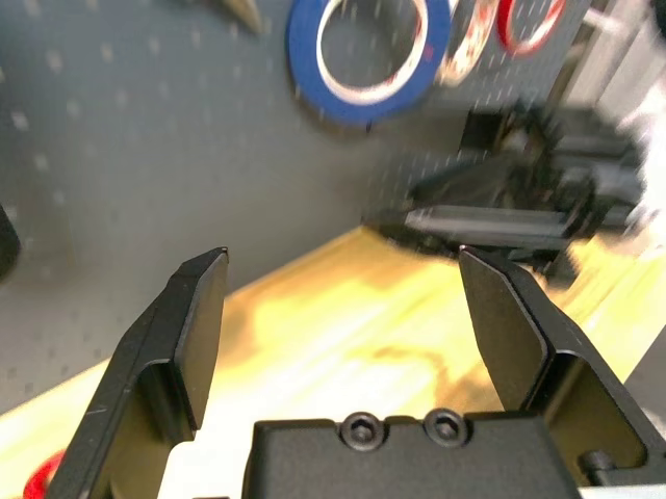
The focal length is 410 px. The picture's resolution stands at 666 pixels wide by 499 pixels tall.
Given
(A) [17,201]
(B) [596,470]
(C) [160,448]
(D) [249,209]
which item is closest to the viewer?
(B) [596,470]

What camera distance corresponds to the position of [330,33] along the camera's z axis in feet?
0.914

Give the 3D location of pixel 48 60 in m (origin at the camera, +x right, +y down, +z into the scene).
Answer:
(-0.126, -0.085, 0.181)

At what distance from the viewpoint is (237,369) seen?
1.126 ft

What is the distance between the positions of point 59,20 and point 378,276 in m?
0.340

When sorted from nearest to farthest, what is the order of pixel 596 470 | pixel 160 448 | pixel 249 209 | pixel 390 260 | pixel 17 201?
1. pixel 596 470
2. pixel 160 448
3. pixel 17 201
4. pixel 249 209
5. pixel 390 260

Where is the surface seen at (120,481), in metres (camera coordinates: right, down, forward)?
(-0.037, 0.040, 0.070)

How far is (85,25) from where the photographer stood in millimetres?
183

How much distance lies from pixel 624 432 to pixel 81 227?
0.267 meters

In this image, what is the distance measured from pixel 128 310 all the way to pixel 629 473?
0.317m

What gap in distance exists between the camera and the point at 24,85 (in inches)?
7.11

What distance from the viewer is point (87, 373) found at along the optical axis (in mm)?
318

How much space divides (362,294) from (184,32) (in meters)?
0.284

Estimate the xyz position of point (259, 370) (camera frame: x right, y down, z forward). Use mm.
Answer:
(-60, 101, 344)

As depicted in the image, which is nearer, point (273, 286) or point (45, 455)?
point (45, 455)

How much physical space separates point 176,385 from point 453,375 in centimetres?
33.0

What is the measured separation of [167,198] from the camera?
0.269 m

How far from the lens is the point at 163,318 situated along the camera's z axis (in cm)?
9.3

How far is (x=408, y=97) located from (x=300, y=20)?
12.9 centimetres

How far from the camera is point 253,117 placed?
279mm

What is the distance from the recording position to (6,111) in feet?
0.596

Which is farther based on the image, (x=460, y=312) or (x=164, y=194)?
(x=460, y=312)

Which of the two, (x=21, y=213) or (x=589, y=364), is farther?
(x=21, y=213)
